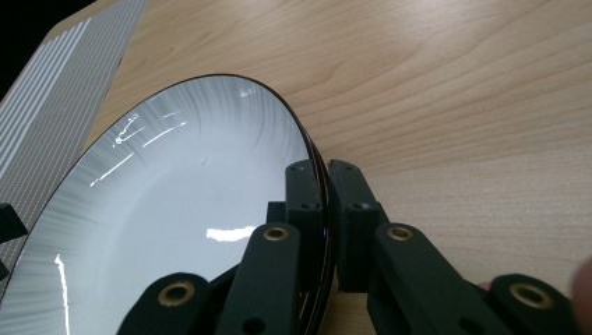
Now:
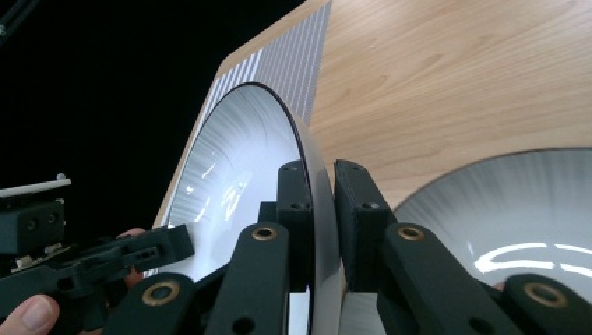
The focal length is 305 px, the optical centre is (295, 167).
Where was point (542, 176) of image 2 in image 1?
[197, 109]
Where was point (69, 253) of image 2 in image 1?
out of view
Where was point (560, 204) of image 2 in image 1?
[209, 131]
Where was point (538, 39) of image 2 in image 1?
[263, 24]
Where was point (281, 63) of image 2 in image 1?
[102, 33]
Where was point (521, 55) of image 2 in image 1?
[252, 35]
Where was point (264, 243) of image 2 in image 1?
on the gripper
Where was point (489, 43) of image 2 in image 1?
[239, 25]
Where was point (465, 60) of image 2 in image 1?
[222, 37]
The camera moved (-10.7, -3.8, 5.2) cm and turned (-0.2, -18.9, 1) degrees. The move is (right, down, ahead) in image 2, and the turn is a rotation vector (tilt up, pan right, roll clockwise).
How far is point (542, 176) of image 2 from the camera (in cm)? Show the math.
Match in image 1: (197, 109)
Lens distortion: small
Without the rotation = (197, 109) rotated by (0.2, 18.9, -1) degrees = (300, 111)
Parallax in x = 300 − 542 = -242 px
Pixels from centre = 300 − 295 = 5 px
Depth = (focal length × move right − pixels from centre × move ahead) ÷ parallax = (305 × (-10.7) − 5 × 5.2) ÷ (-242) = (-3263.5 − 26) ÷ (-242) = -3289.5 ÷ (-242) = 13.6 cm
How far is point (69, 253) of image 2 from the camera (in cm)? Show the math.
Match in image 1: out of view, so can't triangulate
Estimated depth ≈ 22.3 cm
